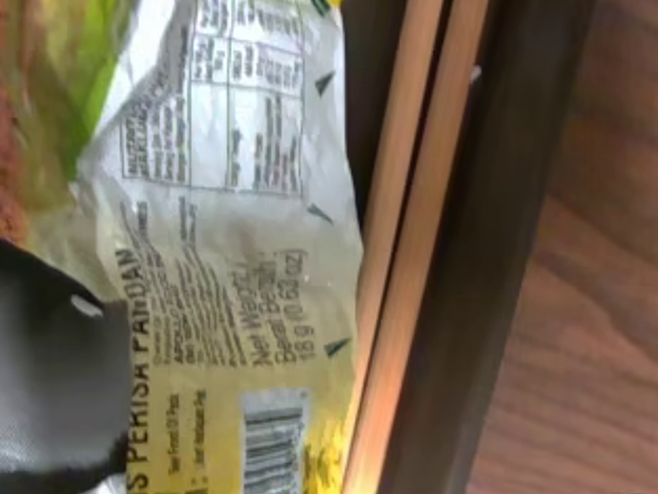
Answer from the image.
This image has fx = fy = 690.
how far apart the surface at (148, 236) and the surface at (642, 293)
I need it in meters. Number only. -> 0.128
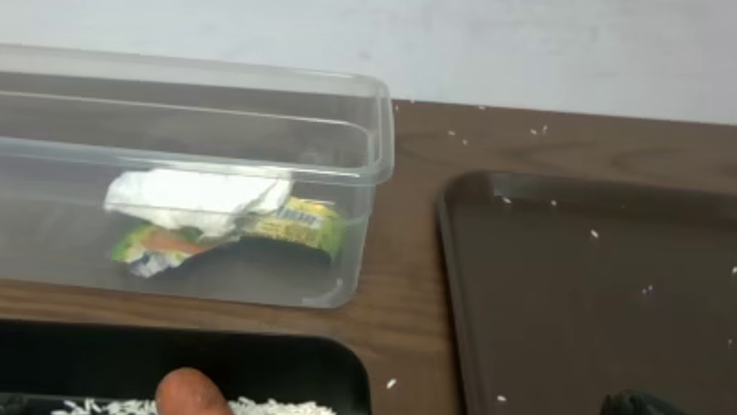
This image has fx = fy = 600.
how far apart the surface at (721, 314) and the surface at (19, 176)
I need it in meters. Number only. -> 0.410
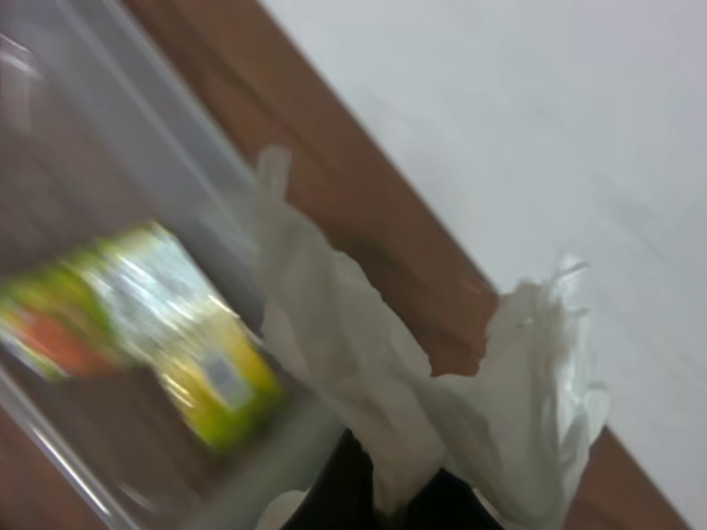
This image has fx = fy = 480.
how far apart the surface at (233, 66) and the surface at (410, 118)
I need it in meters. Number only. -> 0.152
